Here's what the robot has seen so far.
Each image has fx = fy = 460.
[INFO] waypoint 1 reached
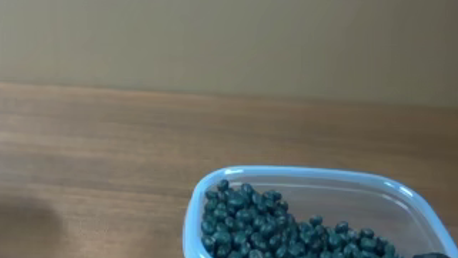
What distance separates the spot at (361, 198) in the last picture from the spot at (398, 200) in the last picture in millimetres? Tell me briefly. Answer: Straight line: 25 mm.
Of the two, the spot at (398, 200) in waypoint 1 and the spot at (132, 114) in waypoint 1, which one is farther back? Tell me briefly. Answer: Looks like the spot at (132, 114) in waypoint 1.
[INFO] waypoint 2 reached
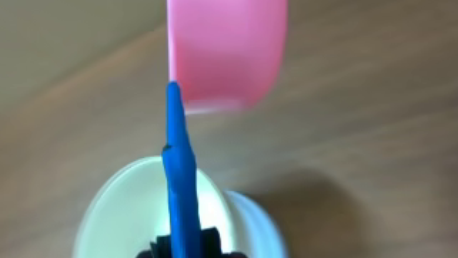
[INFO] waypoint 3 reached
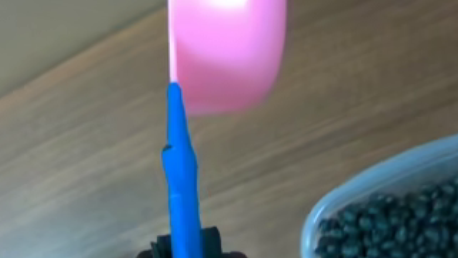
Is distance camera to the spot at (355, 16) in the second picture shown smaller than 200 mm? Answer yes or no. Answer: no
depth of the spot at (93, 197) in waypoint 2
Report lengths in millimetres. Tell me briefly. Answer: Looks like 581 mm.
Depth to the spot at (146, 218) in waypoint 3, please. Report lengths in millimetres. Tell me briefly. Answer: 424 mm.
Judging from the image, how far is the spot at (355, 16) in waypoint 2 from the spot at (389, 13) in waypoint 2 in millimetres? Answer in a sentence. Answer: That's roughly 31 mm.
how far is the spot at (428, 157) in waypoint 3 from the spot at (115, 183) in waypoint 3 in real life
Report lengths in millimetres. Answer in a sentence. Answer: They're about 282 mm apart.
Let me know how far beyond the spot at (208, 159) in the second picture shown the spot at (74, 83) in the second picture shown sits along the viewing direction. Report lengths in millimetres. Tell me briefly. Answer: Estimated 188 mm.
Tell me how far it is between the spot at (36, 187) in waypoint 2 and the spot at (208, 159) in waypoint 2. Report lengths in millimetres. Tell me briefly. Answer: Roughly 309 mm in a straight line.
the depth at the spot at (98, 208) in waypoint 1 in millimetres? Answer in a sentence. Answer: That's 402 mm.
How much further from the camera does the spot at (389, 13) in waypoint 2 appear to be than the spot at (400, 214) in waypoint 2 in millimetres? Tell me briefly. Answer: 56 mm.
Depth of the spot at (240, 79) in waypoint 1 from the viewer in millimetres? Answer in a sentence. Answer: It's about 627 mm away.
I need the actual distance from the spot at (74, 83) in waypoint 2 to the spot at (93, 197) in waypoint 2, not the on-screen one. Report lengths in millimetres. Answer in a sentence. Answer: My estimate is 197 mm.
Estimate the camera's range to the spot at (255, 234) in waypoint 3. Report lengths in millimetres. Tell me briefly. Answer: Depth: 384 mm.
